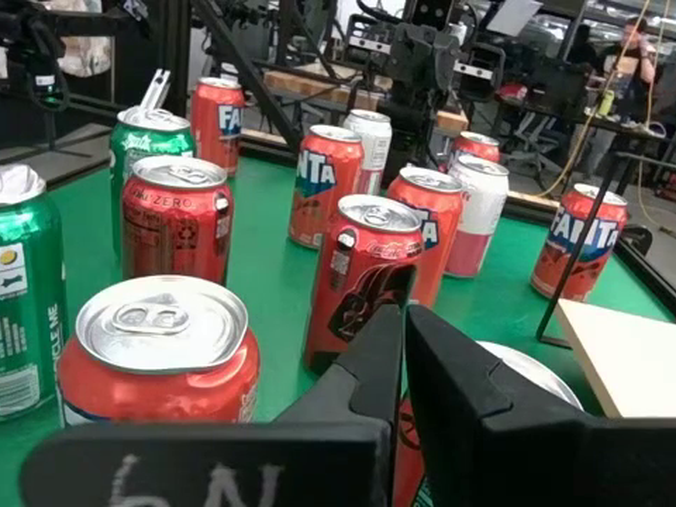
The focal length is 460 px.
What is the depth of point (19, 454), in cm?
23.1
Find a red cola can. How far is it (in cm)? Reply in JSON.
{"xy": [178, 197], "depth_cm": 26.2}
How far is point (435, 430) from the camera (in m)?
0.079
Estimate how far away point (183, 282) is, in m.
0.162
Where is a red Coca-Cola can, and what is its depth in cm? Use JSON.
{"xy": [372, 247], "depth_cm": 27.0}
